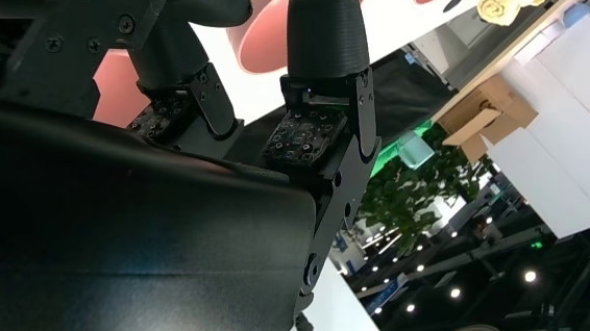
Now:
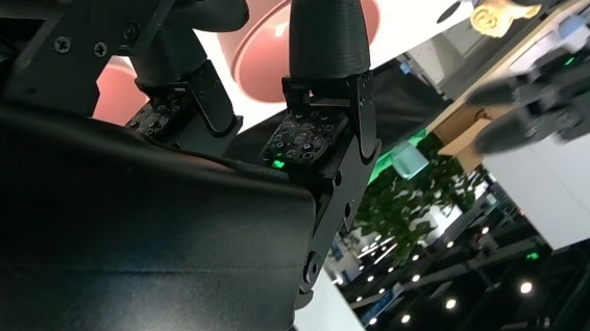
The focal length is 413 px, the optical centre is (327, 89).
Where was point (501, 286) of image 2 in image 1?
[505, 275]
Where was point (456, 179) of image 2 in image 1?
[460, 169]
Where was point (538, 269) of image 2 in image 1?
[542, 257]
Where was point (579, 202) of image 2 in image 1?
[583, 191]
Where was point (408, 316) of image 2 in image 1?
[412, 306]
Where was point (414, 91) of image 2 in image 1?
[419, 81]
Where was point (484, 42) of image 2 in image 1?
[488, 31]
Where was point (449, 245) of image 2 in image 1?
[453, 235]
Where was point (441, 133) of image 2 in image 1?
[445, 124]
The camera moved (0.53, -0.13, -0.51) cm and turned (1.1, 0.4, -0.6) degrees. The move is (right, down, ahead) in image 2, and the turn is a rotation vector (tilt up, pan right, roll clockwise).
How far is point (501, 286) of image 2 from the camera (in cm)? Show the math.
Same point in image 1: (505, 275)
Lens distortion: small
Without the rotation = (505, 275) rotated by (-1.1, -0.4, 0.6) degrees = (501, 286)
Disparity in x = 501 − 501 = 0 px, too small to triangulate
Estimated depth ≈ 457.7 cm
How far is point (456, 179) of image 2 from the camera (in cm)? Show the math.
Same point in image 1: (460, 169)
Lens distortion: small
Without the rotation = (460, 169) rotated by (-1.1, -0.4, 0.6) degrees = (456, 178)
Disparity in y = 178 − 179 = -1 px, too small to triangulate
Estimated depth ≈ 382.8 cm
